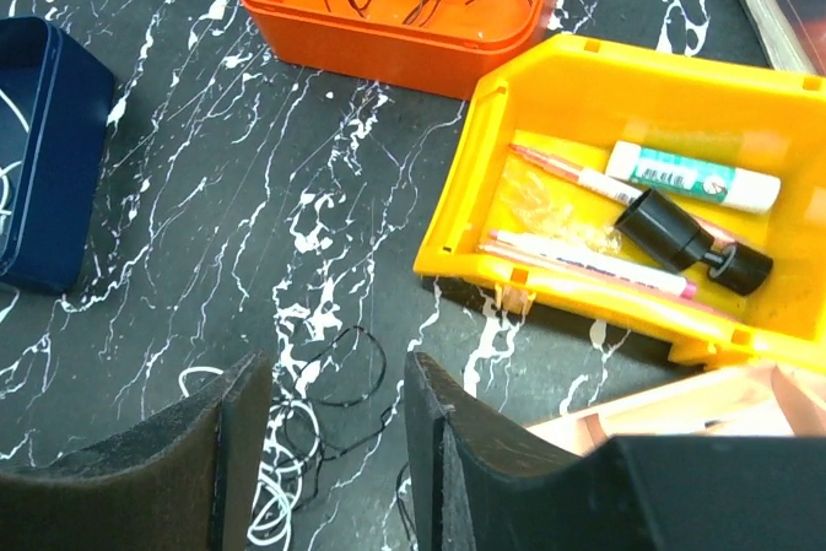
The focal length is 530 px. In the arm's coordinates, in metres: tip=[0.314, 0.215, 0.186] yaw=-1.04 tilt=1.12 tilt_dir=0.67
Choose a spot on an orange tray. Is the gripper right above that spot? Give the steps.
Orange tray: pixel (431, 55)
Spot straight below the gripper: (421, 394)
Error right in the picture ≈ 0.019 m
Error up in the picture ≈ 0.186 m
Picture right, in the arm's axes = (cos(yaw), sin(yaw)) = (cos(-1.04), sin(-1.04)) = (0.506, -0.862)
Picture up, in the arm's axes = (-sin(yaw), cos(yaw)) = (0.862, 0.506)
Move = error right * picture right + error up * picture up = 0.019 * (0.506, -0.862) + 0.186 * (0.862, 0.506) = (0.170, 0.078) m
Target = tip + move = (0.314, 0.215) + (0.170, 0.078) = (0.484, 0.293) m
Distance to move = sqrt(0.170^2 + 0.078^2) = 0.187 m
Lined up (within 0.02 m)? 0.187 >= 0.02, so no
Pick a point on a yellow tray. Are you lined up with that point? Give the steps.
Yellow tray: pixel (587, 92)
Spot straight below the gripper: (421, 394)
Error right in the picture ≈ 0.097 m
Error up in the picture ≈ 0.145 m
Picture right, in the arm's axes = (cos(yaw), sin(yaw)) = (cos(-1.04), sin(-1.04)) = (0.506, -0.862)
Picture up, in the arm's axes = (-sin(yaw), cos(yaw)) = (0.862, 0.506)
Move = error right * picture right + error up * picture up = 0.097 * (0.506, -0.862) + 0.145 * (0.862, 0.506) = (0.174, -0.010) m
Target = tip + move = (0.314, 0.215) + (0.174, -0.010) = (0.488, 0.205) m
Distance to move = sqrt(0.174^2 + (-0.010)^2) = 0.174 m
Lined up (within 0.02 m)? 0.174 >= 0.02, so no
